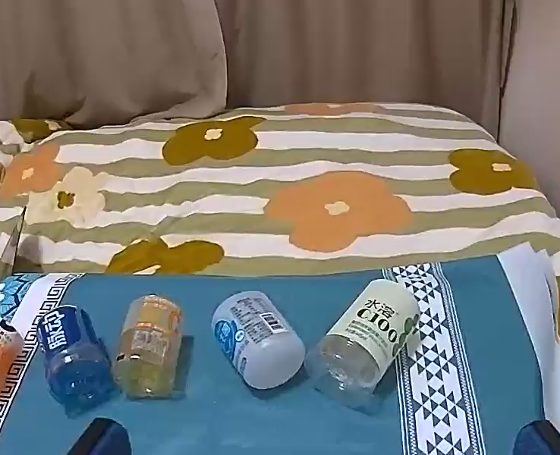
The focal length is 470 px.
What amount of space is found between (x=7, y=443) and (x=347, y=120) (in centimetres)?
115.0

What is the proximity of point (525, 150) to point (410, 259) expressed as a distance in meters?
0.757

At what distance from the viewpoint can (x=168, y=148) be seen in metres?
1.243

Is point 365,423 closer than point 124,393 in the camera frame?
Yes

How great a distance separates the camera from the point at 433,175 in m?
1.045

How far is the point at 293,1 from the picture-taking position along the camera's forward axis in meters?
1.379

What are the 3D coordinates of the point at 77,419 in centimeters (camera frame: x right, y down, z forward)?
(-20.0, 17.7, 39.2)

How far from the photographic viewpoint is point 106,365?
1.314 feet

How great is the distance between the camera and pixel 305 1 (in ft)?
4.530

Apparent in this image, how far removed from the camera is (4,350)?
0.425 metres

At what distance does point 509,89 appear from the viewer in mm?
1343

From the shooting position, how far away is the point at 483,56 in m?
1.405

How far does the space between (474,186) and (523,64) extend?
0.574 m

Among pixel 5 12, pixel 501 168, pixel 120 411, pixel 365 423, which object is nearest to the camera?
pixel 365 423

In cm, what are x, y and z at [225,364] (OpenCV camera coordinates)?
(-5.4, 13.1, 43.6)

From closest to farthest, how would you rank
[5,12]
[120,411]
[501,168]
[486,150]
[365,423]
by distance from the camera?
[365,423], [120,411], [501,168], [486,150], [5,12]

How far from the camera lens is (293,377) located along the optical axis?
0.415 m

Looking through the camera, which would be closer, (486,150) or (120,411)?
(120,411)

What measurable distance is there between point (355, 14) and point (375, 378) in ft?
4.346

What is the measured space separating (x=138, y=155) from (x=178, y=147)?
11.5 centimetres

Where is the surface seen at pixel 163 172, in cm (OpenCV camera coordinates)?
(-29.6, -14.4, 116.0)

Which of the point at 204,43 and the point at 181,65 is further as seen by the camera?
the point at 181,65

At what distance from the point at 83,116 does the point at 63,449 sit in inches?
58.86
